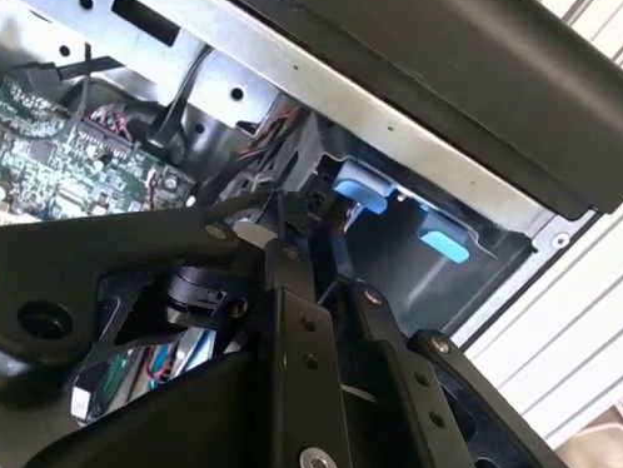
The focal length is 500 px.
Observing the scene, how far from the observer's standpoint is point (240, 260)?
0.364ft

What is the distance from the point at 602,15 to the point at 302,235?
246mm

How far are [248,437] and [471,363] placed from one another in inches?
2.45

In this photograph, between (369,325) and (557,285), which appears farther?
(557,285)

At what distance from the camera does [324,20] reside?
114 millimetres

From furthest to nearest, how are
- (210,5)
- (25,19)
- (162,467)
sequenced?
1. (25,19)
2. (210,5)
3. (162,467)

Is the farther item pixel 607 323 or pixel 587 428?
pixel 587 428

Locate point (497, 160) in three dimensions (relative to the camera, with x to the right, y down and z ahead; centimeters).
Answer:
(4.8, -1.9, 13.2)

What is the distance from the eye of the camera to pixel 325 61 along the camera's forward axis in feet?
0.390

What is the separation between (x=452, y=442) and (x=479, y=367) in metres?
0.338

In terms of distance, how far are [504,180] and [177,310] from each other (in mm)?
91

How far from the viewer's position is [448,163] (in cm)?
13.2

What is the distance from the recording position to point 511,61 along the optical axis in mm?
120

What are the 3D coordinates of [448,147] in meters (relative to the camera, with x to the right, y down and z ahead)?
(0.035, -0.022, 0.130)

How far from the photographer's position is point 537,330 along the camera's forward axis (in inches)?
14.84

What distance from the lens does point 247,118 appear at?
19.5cm

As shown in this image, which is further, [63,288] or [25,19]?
[25,19]

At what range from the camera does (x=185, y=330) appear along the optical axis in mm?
103

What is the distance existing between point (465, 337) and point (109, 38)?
16.4cm

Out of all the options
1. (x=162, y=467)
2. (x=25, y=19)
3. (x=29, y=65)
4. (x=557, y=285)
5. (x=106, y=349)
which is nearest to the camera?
(x=162, y=467)

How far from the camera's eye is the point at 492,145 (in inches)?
5.10

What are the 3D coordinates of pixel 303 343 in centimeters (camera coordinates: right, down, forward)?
(-0.1, 1.9, 8.5)

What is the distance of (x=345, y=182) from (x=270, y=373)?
7.9 cm
